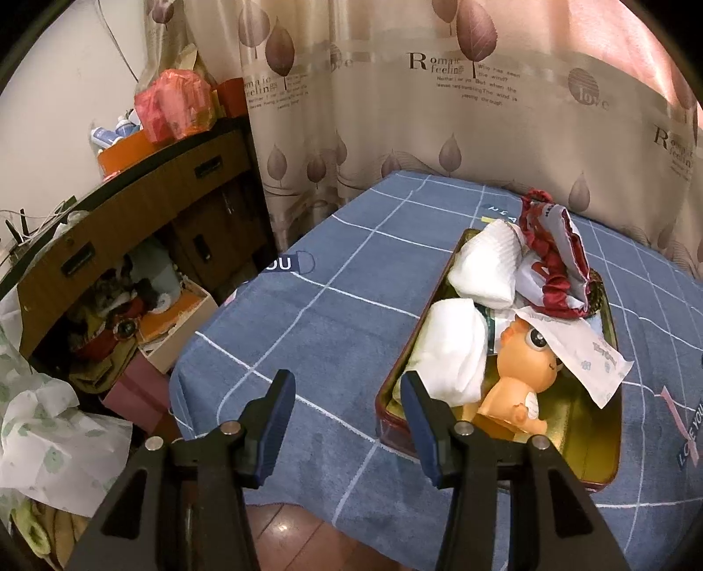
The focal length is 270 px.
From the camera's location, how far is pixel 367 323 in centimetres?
25.7

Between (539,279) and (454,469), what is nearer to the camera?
(454,469)

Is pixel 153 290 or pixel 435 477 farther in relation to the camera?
pixel 153 290

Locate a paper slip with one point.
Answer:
[585,352]

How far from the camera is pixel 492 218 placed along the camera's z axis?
0.389 m

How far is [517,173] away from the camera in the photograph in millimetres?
414

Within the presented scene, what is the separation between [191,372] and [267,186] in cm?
52.6

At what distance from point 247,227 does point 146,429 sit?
2.590ft

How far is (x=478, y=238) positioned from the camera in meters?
0.223

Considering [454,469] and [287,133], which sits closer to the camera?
[454,469]

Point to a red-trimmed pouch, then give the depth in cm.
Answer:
[554,255], 16.7 cm

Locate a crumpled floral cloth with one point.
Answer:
(48, 444)

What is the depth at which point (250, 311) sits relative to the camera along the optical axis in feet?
0.916

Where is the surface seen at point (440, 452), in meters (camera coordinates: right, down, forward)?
(0.027, 0.044, 0.067)

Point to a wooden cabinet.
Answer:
[122, 220]

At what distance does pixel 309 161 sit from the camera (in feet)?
2.160

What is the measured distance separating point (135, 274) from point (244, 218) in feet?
1.392

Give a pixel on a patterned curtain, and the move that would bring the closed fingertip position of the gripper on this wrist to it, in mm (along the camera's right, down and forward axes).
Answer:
[440, 110], offset (188, -424, 288)

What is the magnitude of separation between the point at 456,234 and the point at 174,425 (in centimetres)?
97.2

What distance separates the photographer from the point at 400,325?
0.252 m

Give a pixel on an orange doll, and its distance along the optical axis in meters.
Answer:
(523, 356), 0.144 meters

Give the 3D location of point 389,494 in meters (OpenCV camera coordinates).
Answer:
(0.028, 0.125, 0.143)

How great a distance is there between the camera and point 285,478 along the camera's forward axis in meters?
0.157
